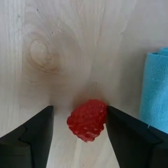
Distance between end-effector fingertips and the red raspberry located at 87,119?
1.3 cm

